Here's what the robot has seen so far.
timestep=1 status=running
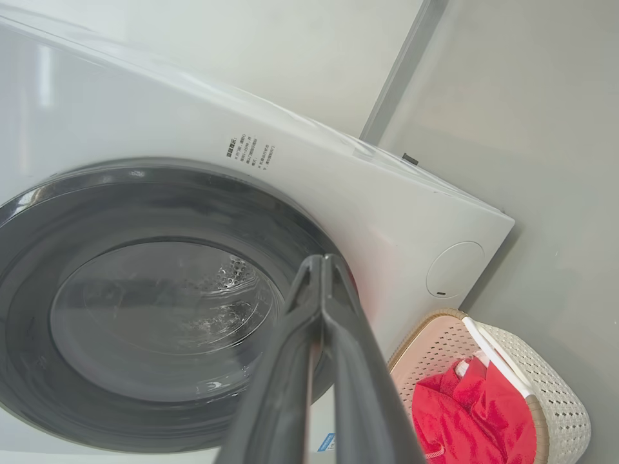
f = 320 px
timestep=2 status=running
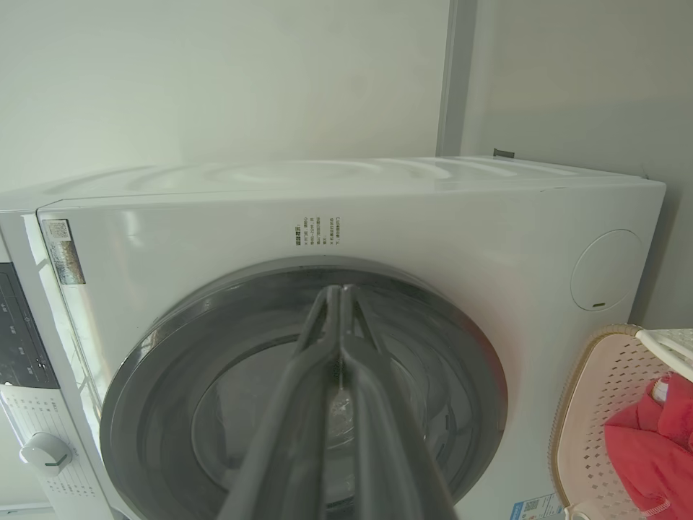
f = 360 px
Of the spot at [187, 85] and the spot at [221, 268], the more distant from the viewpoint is the spot at [187, 85].
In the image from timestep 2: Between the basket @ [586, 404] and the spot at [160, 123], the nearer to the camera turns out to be the basket @ [586, 404].
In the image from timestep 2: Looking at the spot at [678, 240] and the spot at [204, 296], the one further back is the spot at [678, 240].
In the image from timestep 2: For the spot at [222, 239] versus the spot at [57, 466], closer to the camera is the spot at [222, 239].
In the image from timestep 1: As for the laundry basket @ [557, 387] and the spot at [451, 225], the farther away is the spot at [451, 225].
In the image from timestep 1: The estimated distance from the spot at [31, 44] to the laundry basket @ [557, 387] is 0.669m.
